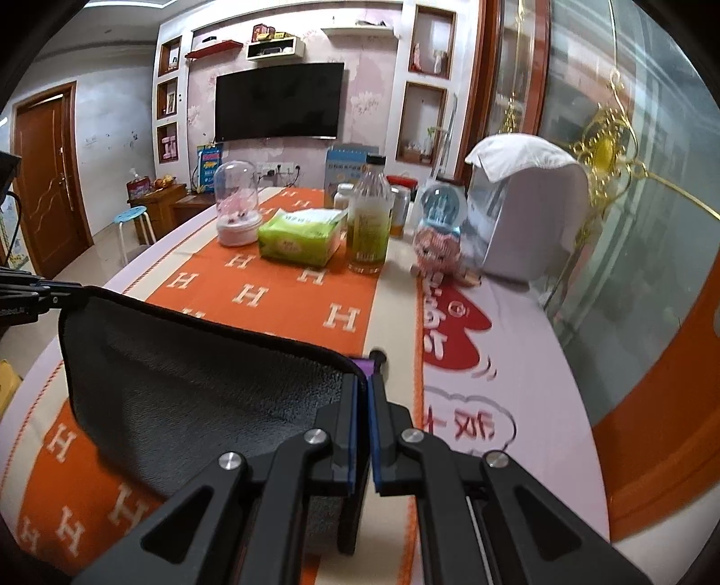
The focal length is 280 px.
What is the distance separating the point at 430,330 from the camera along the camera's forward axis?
1.261 feet

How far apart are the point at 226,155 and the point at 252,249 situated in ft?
7.091

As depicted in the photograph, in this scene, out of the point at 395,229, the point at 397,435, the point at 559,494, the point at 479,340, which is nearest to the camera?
the point at 397,435

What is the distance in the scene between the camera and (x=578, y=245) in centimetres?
39.9

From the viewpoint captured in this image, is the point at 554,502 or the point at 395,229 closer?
the point at 554,502

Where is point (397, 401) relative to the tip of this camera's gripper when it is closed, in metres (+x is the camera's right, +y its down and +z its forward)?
(0.039, 0.064, 0.158)

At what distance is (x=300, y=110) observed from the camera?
65.09 inches

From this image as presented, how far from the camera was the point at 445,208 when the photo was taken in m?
0.502

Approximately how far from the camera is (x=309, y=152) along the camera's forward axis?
1912 millimetres

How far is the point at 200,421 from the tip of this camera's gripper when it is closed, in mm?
101

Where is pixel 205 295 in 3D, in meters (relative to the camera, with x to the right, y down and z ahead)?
(-0.249, -0.022, 0.393)

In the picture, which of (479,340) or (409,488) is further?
(479,340)

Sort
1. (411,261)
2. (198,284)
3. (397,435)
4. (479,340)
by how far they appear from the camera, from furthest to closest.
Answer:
(411,261) → (198,284) → (479,340) → (397,435)

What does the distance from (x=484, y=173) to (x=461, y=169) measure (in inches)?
38.47

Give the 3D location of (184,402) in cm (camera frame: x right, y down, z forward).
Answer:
(-11.0, 5.8, 14.0)

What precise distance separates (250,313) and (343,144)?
47.7 centimetres

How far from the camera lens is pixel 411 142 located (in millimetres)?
1751

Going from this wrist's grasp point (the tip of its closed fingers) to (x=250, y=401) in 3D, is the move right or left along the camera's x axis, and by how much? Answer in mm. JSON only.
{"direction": "left", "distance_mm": 65}

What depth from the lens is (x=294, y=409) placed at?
0.477ft

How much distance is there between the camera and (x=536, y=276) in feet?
1.639

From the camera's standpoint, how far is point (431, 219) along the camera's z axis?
0.529 metres

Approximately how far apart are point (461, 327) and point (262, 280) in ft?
1.072

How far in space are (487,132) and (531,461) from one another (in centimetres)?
143.9

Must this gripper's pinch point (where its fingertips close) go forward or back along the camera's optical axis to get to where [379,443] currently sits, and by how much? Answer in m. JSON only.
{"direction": "back", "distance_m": 0.055}

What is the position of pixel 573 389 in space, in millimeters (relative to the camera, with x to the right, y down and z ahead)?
(321, 121, 312)

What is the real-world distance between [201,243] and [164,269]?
11.7 cm

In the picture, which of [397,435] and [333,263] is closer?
[397,435]
